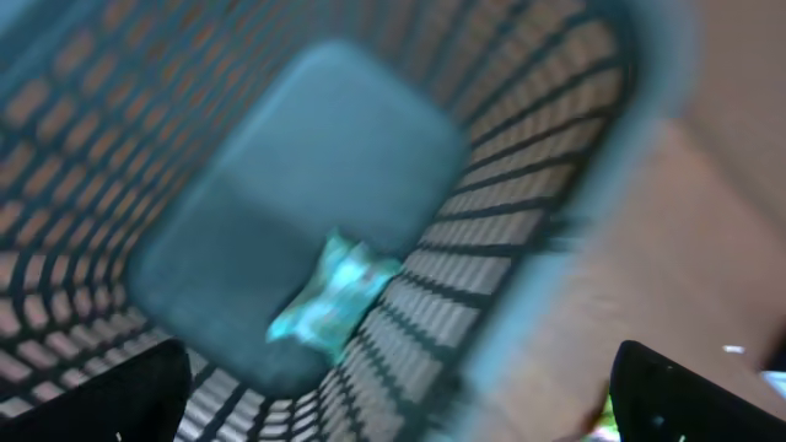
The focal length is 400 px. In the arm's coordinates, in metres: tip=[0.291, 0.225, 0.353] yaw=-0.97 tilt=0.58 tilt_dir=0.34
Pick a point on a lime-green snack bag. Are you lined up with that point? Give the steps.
Lime-green snack bag: at (321, 318)
Spot straight below the gripper: (340, 286)
Error right in the image ≈ -0.018 m
Error up in the image ≈ -0.031 m
Image right, in the arm's axes = (cos(yaw), sin(yaw)) = (cos(-0.97), sin(-0.97)) = (0.565, -0.825)
Image up, in the arm's axes = (-sin(yaw), cos(yaw)) = (0.825, 0.565)
Move = error right × image right + error up × image up = -0.018 × (0.565, -0.825) + (-0.031) × (0.825, 0.565) = (-0.036, -0.003) m
Goal = tip + move = (0.291, 0.225) + (-0.036, -0.003) = (0.255, 0.222) m
Distance to move = √((-0.036)² + (-0.003)²) = 0.036 m
Lined up (within 0.02 m)? 0.036 ≥ 0.02, so no
